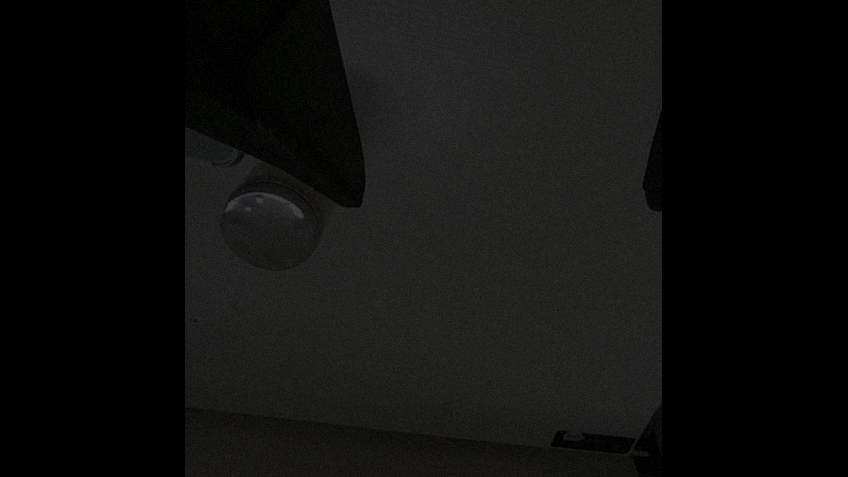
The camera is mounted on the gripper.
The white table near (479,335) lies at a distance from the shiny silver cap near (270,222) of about 30.4 centimetres.
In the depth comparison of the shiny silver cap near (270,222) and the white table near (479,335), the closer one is the shiny silver cap.
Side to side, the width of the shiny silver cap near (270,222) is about 5.6 centimetres.
